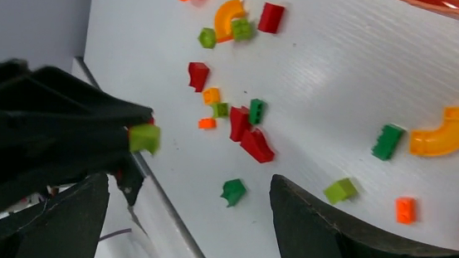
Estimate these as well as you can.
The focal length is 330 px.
1. If the gripper moved left, as seen from its wrist camera, would that carry it toward the small orange brick at x=406, y=210?
[a] yes [b] no
b
2. From the viewpoint of someone facing the lens, which side is the small orange brick at x=406, y=210 on when compared to the curved yellow lego at x=231, y=9, left or right?
[a] right [b] left
b
